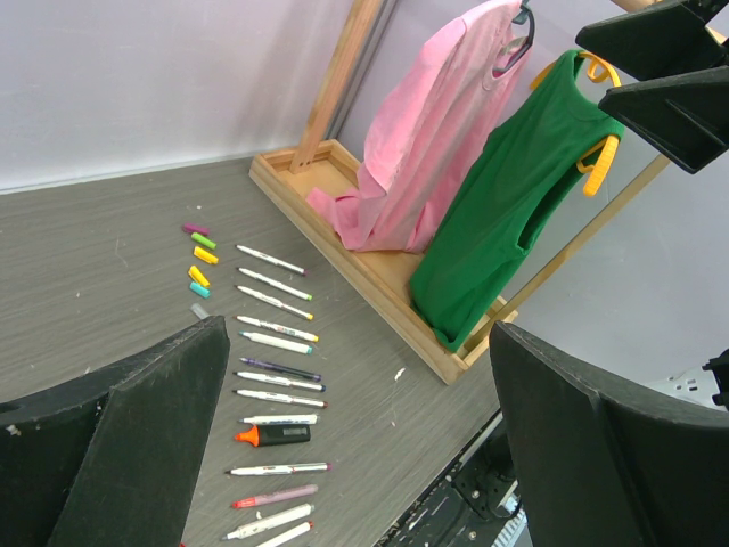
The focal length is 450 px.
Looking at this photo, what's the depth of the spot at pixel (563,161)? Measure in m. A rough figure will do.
approximately 0.53 m
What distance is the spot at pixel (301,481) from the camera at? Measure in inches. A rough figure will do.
approximately 22 in
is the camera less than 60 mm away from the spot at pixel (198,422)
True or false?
false
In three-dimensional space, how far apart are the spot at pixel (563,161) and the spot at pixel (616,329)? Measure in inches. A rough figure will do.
approximately 18 in
